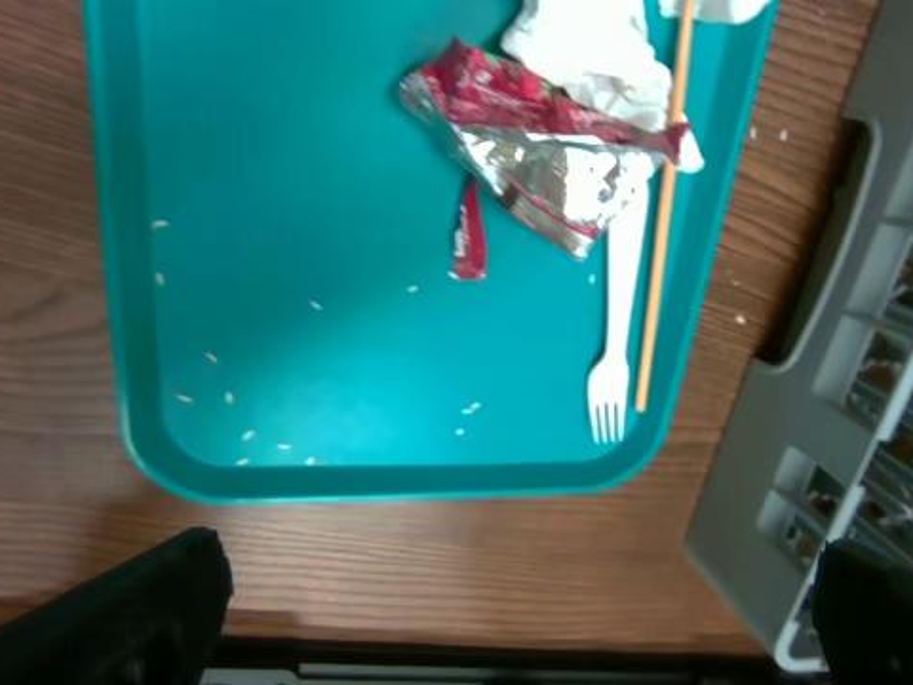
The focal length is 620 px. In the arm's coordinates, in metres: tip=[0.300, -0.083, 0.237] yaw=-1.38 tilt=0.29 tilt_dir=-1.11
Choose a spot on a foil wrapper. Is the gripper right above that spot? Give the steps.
Foil wrapper: pixel (565, 162)
Where the gripper would land: (389, 239)
Offset right in the image ≈ 0.083 m
Offset up in the image ≈ 0.039 m
Image right, in the arm's axes = (cos(yaw), sin(yaw)) = (cos(-1.38), sin(-1.38)) = (0.190, -0.982)
Image up, in the arm's axes = (-sin(yaw), cos(yaw)) = (0.982, 0.190)
Move = offset right × image right + offset up × image up = 0.083 × (0.190, -0.982) + 0.039 × (0.982, 0.190) = (0.054, -0.074) m
New position = tip + move = (0.300, -0.083) + (0.054, -0.074) = (0.354, -0.157) m
Distance to move = √(0.054² + (-0.074)²) = 0.092 m
Lined up (within 0.02 m)? 0.092 ≥ 0.02, so no
